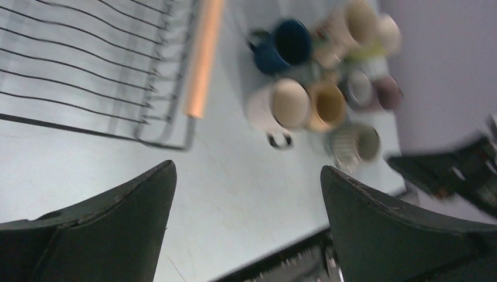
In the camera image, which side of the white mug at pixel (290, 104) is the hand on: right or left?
left
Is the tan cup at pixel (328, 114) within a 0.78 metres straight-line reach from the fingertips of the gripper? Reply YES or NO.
YES.
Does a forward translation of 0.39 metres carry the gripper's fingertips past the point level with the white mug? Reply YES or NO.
YES.
